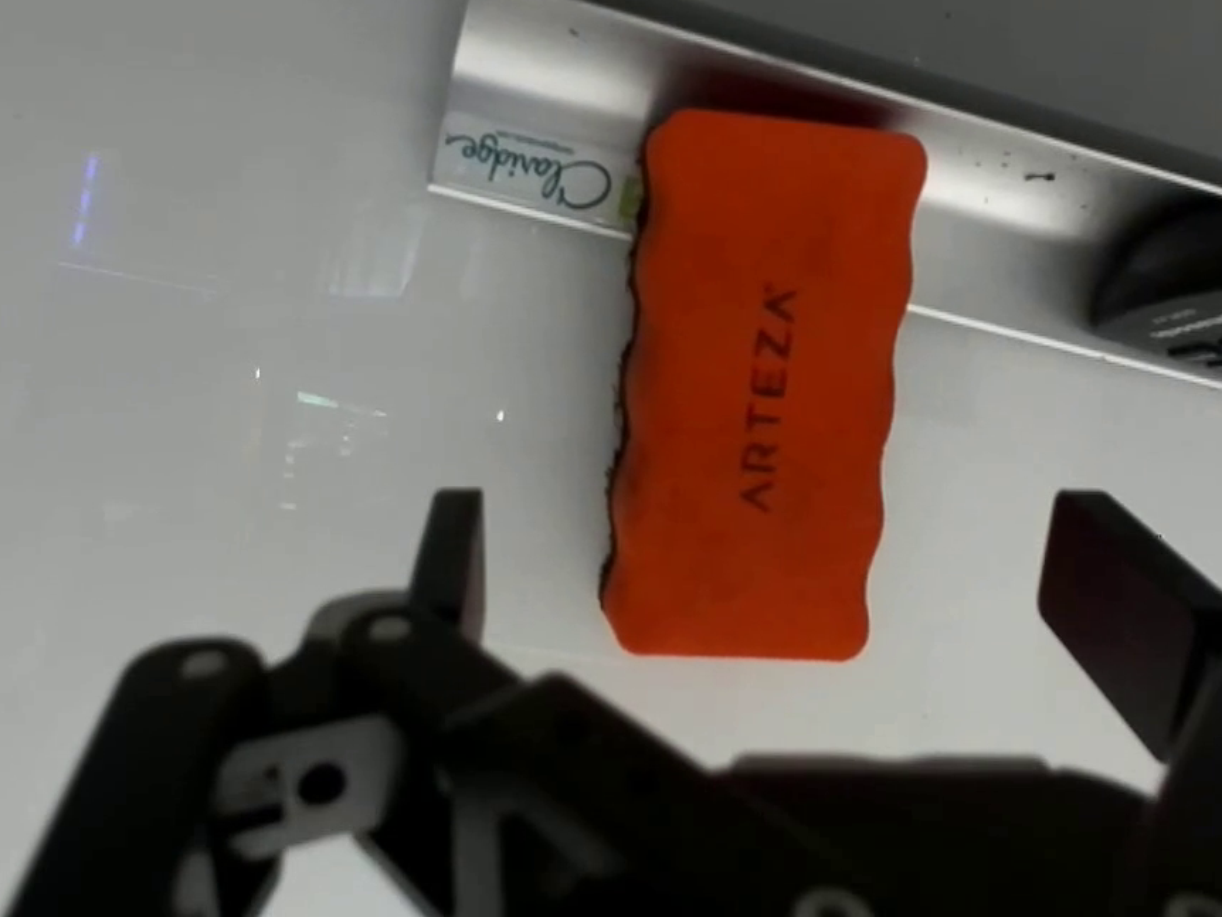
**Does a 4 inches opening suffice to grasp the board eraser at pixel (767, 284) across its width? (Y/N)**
Y.

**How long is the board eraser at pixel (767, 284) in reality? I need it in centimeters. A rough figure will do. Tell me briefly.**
The longest measurement of the board eraser at pixel (767, 284) is around 11 centimeters.

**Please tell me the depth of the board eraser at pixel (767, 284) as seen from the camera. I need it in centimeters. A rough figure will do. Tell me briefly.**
From the viewpoint of this photo, the board eraser at pixel (767, 284) is 21 centimeters away.

